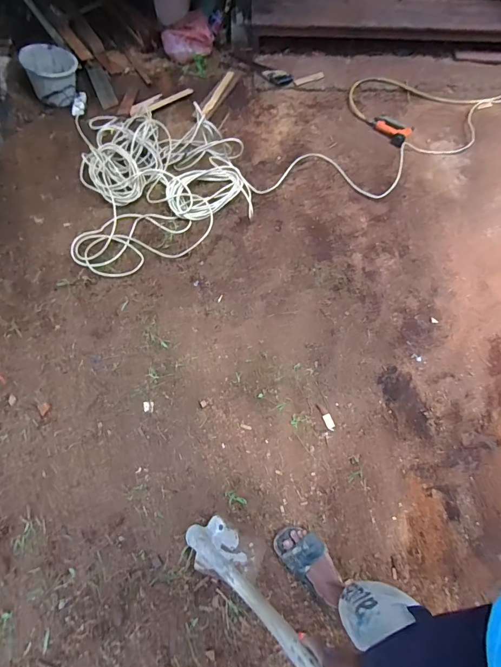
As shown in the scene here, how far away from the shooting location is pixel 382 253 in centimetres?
147.8

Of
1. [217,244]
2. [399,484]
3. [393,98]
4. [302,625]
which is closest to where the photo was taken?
[302,625]

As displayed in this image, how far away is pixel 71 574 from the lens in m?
1.041

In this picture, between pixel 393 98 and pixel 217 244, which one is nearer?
pixel 217 244

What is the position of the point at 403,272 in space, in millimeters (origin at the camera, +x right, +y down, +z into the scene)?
(620, -248, 1443)

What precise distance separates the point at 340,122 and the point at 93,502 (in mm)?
1915

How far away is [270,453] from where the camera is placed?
1.205 meters

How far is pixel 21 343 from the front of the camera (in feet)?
4.353

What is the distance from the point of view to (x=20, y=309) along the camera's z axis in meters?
1.374

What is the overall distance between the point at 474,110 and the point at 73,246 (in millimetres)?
1948

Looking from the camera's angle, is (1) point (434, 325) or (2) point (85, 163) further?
(2) point (85, 163)

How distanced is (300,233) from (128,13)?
5.337ft

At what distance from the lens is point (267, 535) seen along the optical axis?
1.087 m

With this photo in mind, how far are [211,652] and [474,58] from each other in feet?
8.619

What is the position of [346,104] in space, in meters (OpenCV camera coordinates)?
(0.473, -1.128, 1.757)

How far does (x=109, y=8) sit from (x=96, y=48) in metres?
0.416

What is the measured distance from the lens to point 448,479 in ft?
3.758

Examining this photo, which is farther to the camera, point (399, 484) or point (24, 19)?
point (24, 19)

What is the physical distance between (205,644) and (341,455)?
64.4cm

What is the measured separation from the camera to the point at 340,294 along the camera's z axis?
141.0 centimetres

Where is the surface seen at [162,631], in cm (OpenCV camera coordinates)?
(-24.0, 81.3, 97.4)

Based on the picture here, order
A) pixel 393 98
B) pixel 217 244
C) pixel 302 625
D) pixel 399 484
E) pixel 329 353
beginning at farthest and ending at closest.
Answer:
1. pixel 393 98
2. pixel 217 244
3. pixel 329 353
4. pixel 399 484
5. pixel 302 625

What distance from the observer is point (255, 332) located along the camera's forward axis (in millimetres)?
1368
